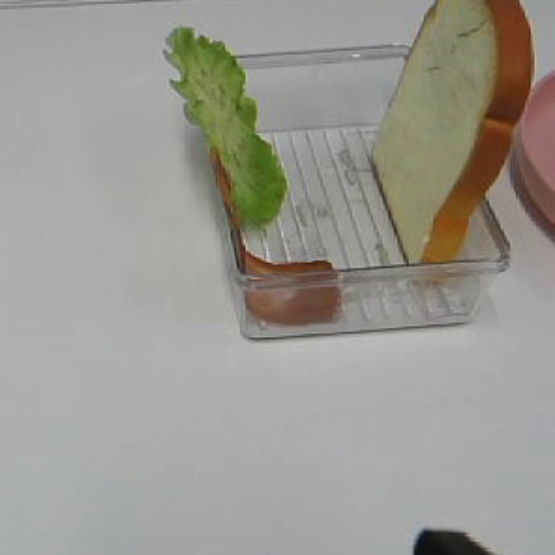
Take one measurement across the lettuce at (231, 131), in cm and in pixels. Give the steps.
Physical span ≈ 11.7 cm
Edges: (185, 28), (271, 220)
Apparent span = √((271 − 185)² + (220 − 28)²) = 210 px
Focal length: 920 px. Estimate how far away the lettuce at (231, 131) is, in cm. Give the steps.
Distance = focal length × physical span / apparent span = 920 × 11.7 / 210 = 51.3 cm
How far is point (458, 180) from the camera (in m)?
0.448
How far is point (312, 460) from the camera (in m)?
0.426
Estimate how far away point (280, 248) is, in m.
0.518
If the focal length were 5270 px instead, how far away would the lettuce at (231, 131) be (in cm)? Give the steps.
Distance = focal length × physical span / apparent span = 5270 × 11.7 / 210 = 293.6 cm
